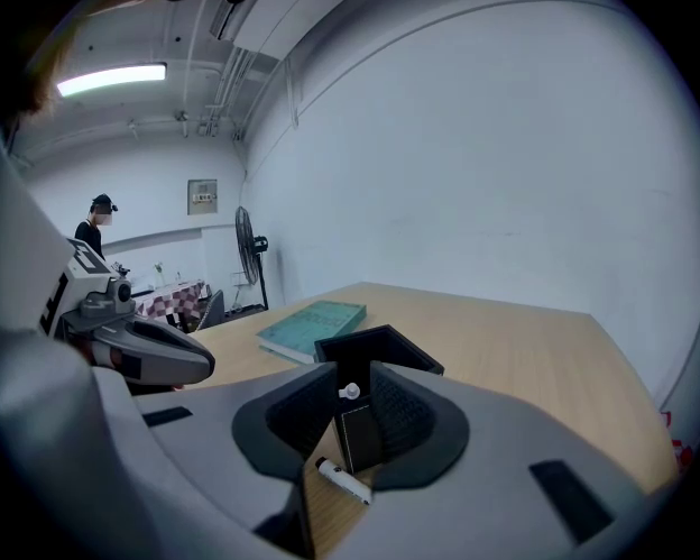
Query: Give the pixel coordinates of the black square pen holder. If it isn't there, say 'null'.
Result: x=396, y=348
Query: Could you estimate how far the teal book is from the camera in centimeters? Number only. If it isn't there, say 'null'.
Result: 38.0
